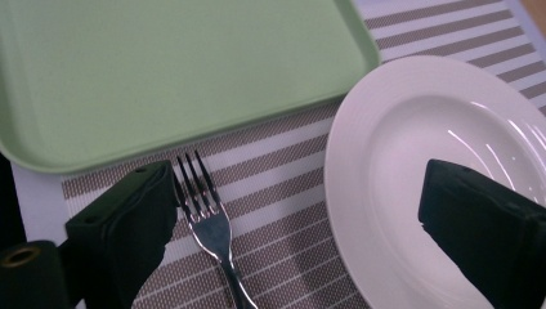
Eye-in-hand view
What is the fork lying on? It is lying on a mat with light and grey-brown stripes.
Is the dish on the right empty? Yes, it looks empty.
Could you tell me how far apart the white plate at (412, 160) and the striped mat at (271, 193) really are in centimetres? Approx. 11.6 centimeters.
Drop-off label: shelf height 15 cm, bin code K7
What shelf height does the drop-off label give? The label gives a shelf height of 15 cm.
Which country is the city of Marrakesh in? Morocco
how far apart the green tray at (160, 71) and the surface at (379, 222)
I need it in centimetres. Approx. 18.7 centimeters.
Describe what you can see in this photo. A pale green tray, a metal fork and a round white dish are laid out on a striped mat. The dark fingers of a gripper reach in from the lower left and lower right.
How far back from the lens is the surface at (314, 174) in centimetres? Approx. 20.5 centimeters.
